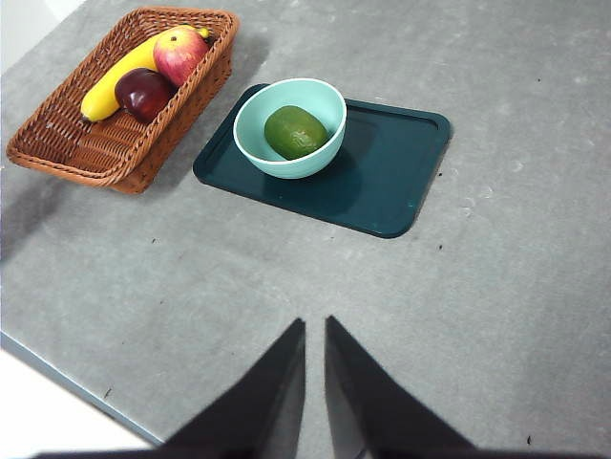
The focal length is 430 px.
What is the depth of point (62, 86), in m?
0.554
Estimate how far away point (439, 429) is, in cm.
7.0
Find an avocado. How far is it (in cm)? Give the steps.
Position in the image: (297, 133)
Edge pixels: (275, 151), (312, 115)
Span in the image = √((312 − 275)² + (151 − 115)²) = 52 px
True span ≈ 5.4 cm
Depth = focal length × true span / span in the image = 430 × 5.4 / 52 = 44.7 cm
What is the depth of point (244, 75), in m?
0.595
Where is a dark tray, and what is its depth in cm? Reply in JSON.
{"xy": [400, 182], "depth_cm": 44.4}
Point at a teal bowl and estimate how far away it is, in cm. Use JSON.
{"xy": [250, 142], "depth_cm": 46.0}
